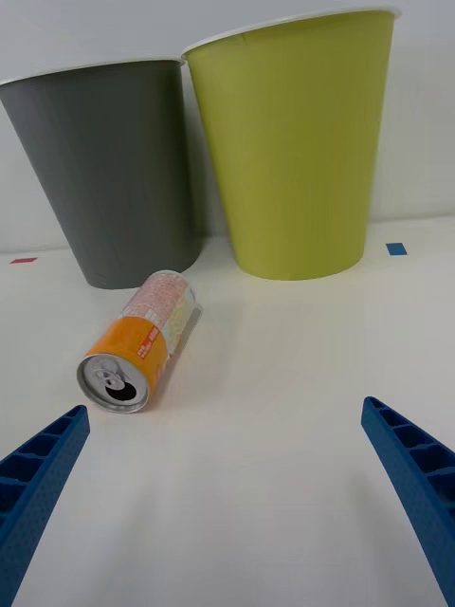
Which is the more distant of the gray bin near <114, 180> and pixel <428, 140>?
pixel <428, 140>

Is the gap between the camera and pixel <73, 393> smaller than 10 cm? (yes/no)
No

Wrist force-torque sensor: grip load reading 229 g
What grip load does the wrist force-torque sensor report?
229 g

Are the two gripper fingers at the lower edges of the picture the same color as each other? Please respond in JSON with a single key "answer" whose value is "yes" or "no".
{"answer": "yes"}

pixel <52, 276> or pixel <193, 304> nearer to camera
pixel <193, 304>

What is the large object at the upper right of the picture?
It is a yellow-green bin.

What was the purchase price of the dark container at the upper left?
The price of that container cannot be determined from the photo.

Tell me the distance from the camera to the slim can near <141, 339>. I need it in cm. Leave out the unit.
26.1

